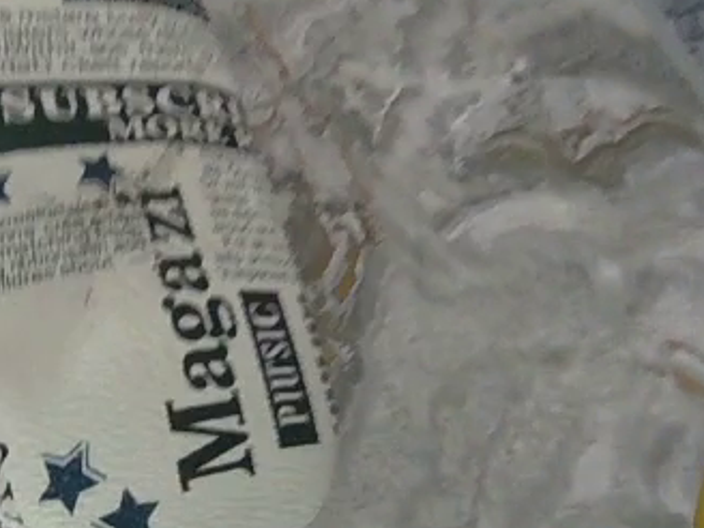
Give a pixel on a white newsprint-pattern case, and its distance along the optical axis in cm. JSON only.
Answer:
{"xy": [121, 245], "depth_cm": 13.6}

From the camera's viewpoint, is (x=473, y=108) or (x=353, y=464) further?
(x=473, y=108)

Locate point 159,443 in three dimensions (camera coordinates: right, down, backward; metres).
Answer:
(-0.029, 0.027, -0.126)

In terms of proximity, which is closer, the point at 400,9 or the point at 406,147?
the point at 406,147

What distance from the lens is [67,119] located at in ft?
0.475

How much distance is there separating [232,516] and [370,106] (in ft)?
0.414

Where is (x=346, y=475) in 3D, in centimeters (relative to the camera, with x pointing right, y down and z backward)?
(-0.1, 4.2, -17.3)

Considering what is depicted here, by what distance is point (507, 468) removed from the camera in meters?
0.186

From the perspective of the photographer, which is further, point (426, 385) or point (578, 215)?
point (578, 215)

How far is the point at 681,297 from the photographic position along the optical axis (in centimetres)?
22.6

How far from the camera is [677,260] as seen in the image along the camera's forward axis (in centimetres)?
23.3

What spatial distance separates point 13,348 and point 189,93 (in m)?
0.062

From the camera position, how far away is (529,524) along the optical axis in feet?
0.595

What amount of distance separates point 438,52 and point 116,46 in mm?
112

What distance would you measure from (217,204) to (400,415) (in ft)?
0.210

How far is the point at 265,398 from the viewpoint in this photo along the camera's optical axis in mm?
138

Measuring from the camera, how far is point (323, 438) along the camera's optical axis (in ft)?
0.477

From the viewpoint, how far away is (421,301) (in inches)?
7.85
